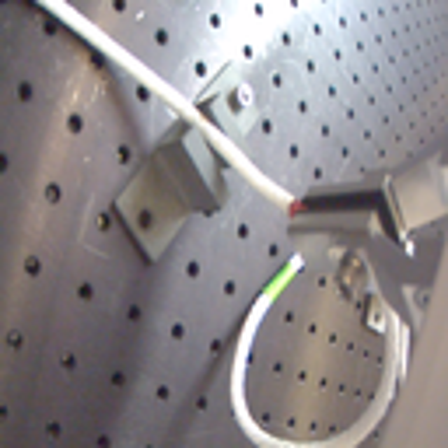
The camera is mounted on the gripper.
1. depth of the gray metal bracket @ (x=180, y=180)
Somewhere near 16.3 cm.
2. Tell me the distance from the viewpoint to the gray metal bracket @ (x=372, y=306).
It's 27.2 cm away.
